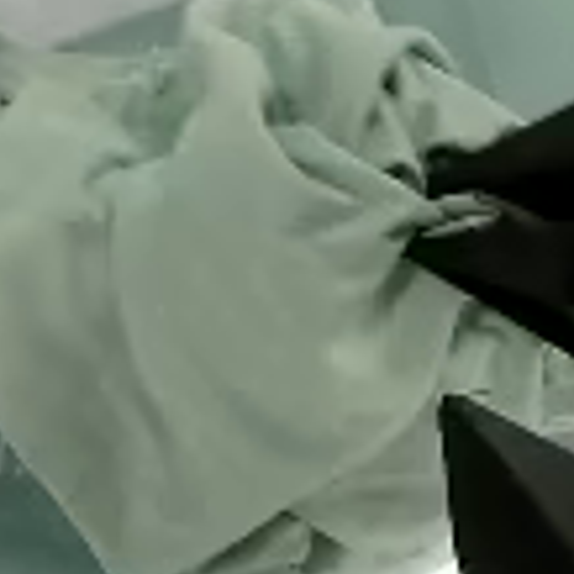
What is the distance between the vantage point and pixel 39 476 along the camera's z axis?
0.46 m

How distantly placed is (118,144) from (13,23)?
0.07m

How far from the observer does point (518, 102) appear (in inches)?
23.14

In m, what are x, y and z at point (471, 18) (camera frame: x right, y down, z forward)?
(0.084, -0.122, 0.578)

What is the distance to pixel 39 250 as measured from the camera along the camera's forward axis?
459 mm

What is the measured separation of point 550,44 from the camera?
1.958ft

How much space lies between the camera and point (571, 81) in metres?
0.60

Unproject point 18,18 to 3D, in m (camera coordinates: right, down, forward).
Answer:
(-0.105, -0.106, 0.489)

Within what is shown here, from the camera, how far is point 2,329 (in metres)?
0.45

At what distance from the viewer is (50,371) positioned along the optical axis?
0.46 meters

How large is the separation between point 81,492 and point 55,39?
7.00 inches

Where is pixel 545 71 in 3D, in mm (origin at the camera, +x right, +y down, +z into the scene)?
(120, -101, 595)

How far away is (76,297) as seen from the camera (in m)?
0.46

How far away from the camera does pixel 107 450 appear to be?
1.499 feet
